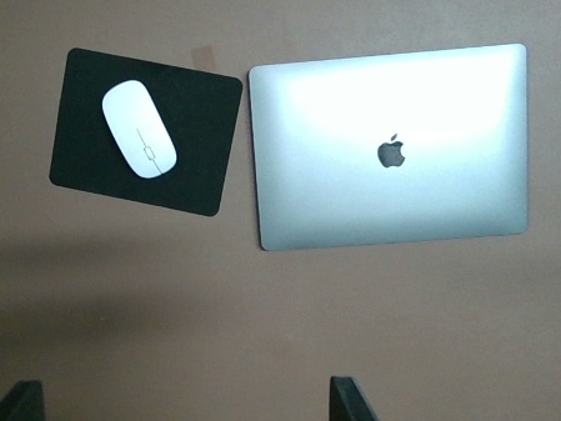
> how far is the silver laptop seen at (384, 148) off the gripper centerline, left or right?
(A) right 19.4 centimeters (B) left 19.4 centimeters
(A) right 19.4 centimeters
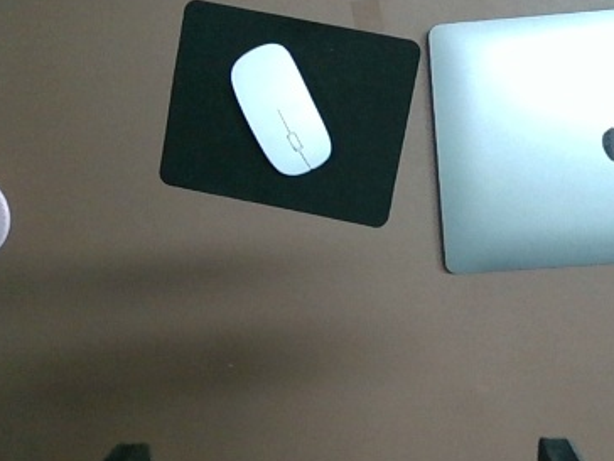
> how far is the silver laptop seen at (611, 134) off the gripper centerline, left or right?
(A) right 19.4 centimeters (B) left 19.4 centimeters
(A) right 19.4 centimeters
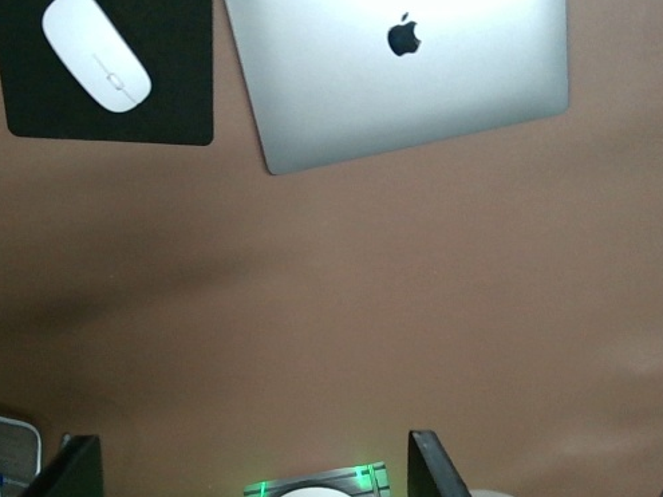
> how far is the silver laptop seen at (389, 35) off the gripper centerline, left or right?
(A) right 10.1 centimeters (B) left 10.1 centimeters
(A) right 10.1 centimeters
